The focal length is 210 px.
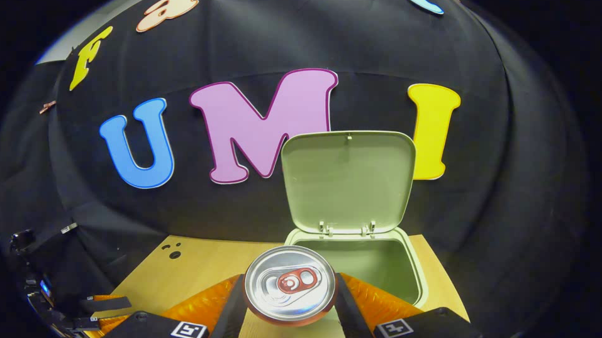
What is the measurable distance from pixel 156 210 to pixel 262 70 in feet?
2.16

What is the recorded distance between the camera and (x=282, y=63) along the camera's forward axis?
0.38 metres

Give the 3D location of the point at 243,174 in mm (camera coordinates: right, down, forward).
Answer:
(-150, 16, 507)

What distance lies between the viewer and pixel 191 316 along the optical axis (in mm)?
63

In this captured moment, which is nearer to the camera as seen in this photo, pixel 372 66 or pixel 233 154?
pixel 372 66

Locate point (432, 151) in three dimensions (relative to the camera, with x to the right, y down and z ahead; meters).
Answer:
(0.344, -0.064, 0.445)

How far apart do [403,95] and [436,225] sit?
0.52m

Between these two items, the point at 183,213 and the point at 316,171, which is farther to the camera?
the point at 183,213

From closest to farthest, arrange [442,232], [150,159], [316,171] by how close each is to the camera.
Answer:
[316,171] < [150,159] < [442,232]

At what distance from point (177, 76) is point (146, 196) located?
48.0cm

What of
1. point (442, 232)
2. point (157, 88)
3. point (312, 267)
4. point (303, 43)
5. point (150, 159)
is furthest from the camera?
point (442, 232)

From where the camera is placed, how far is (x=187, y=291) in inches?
17.22

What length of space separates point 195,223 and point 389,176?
2.223 feet

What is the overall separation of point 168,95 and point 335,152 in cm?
45.5

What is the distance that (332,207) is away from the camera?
311 millimetres

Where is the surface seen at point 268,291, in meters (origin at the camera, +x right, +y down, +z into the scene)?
(-0.020, 0.090, 0.107)

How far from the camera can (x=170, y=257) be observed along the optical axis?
0.60 metres

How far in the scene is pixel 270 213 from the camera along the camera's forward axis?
0.59m

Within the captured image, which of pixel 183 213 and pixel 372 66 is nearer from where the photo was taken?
pixel 372 66

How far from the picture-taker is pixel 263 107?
16.78 inches

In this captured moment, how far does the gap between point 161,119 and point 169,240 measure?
631 millimetres

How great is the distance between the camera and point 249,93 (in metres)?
0.41

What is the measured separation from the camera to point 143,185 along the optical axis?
0.51 m
